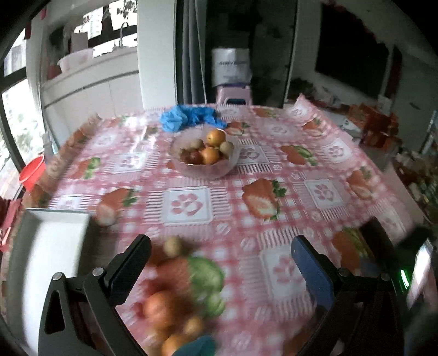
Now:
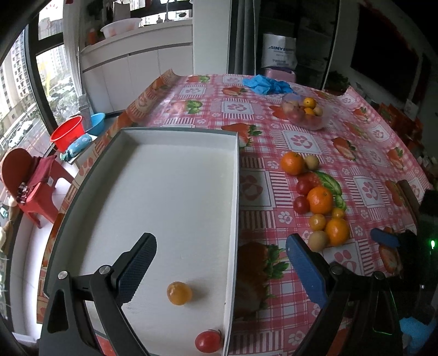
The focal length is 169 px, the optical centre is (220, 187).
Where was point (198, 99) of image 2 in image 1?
[101, 155]
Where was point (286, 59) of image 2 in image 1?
[238, 73]
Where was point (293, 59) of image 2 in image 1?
[247, 72]
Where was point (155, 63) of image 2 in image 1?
[108, 95]
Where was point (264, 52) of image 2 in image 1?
[214, 70]
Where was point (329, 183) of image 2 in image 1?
[203, 274]
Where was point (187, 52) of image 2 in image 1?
[136, 80]
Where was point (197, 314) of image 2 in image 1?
out of view
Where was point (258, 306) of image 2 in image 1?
out of view
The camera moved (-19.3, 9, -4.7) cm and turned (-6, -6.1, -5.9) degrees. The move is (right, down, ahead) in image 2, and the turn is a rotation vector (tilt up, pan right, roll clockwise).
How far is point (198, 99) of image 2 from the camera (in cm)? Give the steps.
Same point in image 1: (101, 155)
Lens distortion: too large to triangulate
Estimated depth ~ 41.1 cm
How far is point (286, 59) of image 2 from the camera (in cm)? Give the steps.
Same point in image 1: (238, 73)
Lens distortion: too large to triangulate
Estimated depth ~ 101.4 cm
